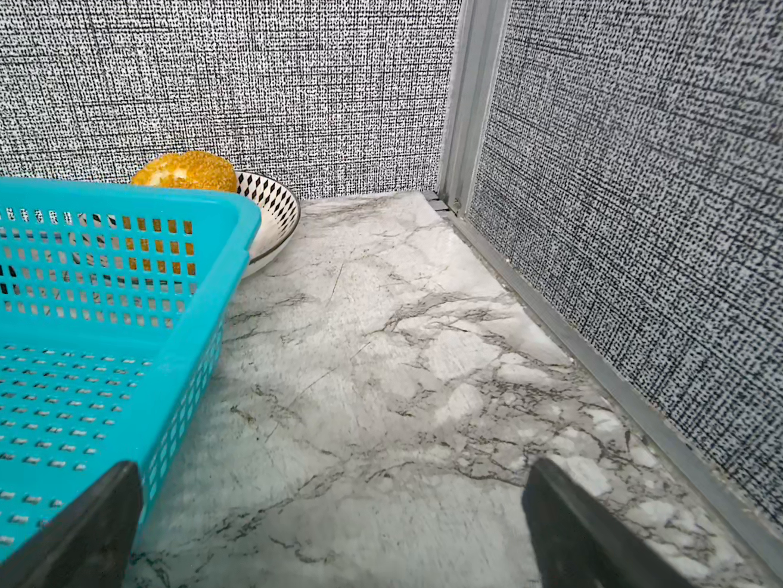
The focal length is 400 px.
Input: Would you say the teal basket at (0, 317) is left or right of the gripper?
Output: Left
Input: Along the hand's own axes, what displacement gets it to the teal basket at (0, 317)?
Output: 24.9 cm to the left; 8.0 cm down; 18.2 cm forward
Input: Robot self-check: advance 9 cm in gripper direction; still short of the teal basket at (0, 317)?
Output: Yes
